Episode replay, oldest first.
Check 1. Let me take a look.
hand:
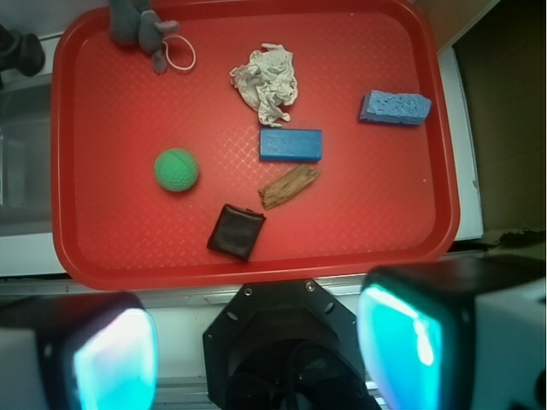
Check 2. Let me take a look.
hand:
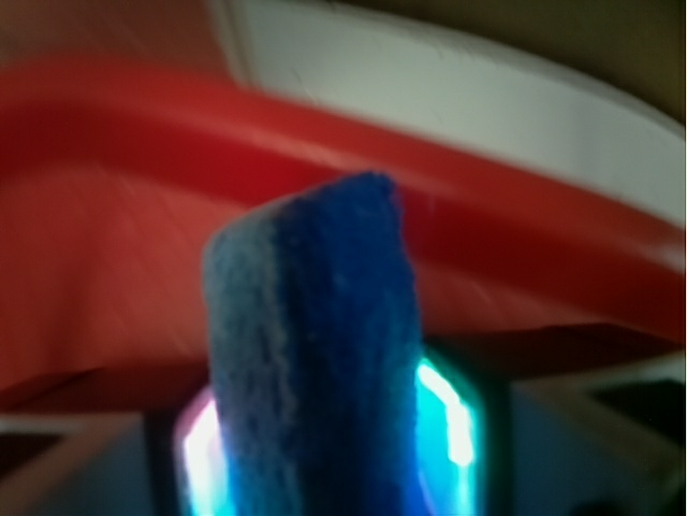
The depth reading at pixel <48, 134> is 6.2cm.
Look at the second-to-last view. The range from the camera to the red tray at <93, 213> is 28.4cm.
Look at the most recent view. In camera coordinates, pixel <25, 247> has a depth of 6.3cm.
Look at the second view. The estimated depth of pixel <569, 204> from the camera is 5.9cm.
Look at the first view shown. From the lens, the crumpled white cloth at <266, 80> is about 26.9cm away.
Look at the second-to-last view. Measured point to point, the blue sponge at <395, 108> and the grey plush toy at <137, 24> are 27.8cm apart.
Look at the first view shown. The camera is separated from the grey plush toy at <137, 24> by 27.7cm.
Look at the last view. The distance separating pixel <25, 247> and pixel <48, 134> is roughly 2.2cm.
